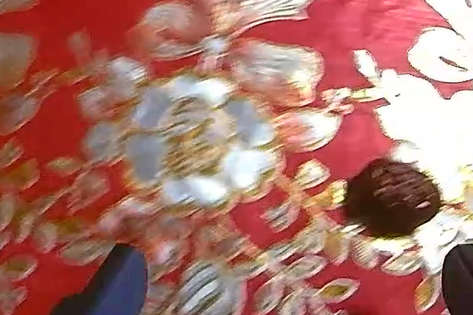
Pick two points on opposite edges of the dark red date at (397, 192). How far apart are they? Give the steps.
True span ≈ 2.9 cm
Edge pixels: (357, 225), (423, 172)
Apparent span = √((423 - 357)² + (225 - 172)²) = 85 px
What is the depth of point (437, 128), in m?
0.17
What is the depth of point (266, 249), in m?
0.14
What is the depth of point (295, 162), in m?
0.15
